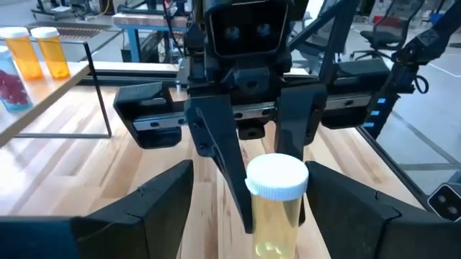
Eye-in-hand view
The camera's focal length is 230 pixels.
Q: If this photo were flipped top-to-bottom, on which side of centre would the white ribbed cap @ (16, 33) be: left or right?
A) left
B) right
A: A
Q: After mirroring the image top-to-bottom, is the white ribbed cap @ (16, 33) on the right or left side?
A) left
B) right
A: A
Q: Would shoving the yellow bottle @ (45, 34) rightward bring it closer to the middle of the picture?
A) no
B) yes
A: B
Q: Shifting the gripper to the camera's right: is that moving closer to the yellow bottle @ (45, 34)?
A) yes
B) no
A: B
